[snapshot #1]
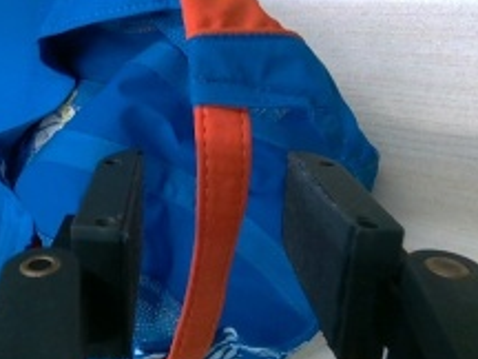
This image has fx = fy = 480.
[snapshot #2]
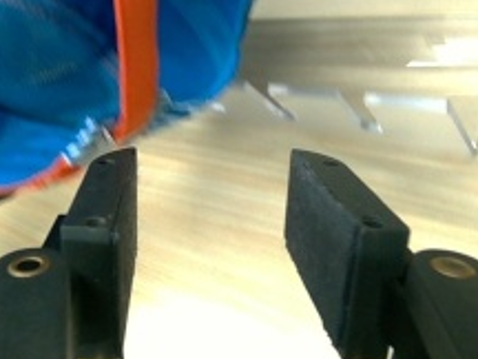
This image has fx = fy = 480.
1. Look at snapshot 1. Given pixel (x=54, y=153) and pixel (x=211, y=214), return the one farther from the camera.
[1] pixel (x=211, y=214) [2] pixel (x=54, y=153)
[2]
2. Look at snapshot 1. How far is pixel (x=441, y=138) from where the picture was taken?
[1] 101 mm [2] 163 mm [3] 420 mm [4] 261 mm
[2]
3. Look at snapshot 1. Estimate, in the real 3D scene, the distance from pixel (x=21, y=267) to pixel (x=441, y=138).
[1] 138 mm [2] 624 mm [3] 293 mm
[1]
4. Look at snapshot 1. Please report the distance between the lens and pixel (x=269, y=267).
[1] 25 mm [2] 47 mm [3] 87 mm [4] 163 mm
[4]
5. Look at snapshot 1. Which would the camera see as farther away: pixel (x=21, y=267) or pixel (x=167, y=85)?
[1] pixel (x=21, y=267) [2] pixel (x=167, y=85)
[2]
